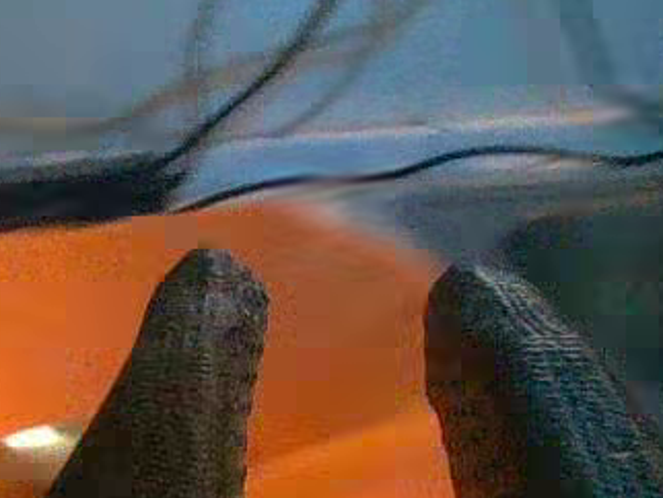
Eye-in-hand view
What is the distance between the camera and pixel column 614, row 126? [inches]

approximately 23.0 inches

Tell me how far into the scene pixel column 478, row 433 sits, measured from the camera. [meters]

approximately 0.081 meters

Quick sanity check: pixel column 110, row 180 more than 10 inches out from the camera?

yep

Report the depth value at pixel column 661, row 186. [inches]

approximately 21.1 inches

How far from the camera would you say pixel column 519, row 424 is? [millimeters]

approximately 73 millimeters

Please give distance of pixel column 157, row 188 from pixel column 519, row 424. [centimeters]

approximately 47.0 centimeters

